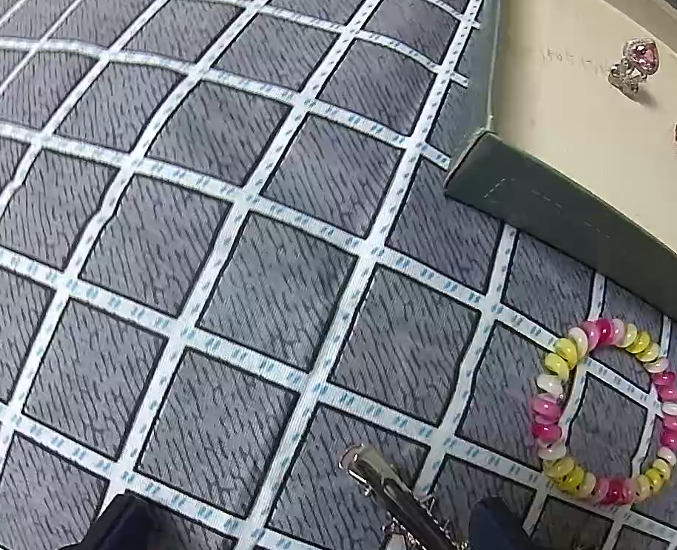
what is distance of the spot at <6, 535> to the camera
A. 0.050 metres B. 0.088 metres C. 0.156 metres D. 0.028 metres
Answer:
B.
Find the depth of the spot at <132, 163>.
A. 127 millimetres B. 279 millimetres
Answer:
A.
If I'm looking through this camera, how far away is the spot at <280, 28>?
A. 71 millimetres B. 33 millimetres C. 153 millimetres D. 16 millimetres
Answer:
C.
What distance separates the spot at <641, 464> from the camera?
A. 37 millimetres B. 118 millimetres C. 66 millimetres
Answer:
B.
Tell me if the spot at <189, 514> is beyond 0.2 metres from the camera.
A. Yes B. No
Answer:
B.
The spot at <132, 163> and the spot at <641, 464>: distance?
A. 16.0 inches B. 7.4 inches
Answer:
B.
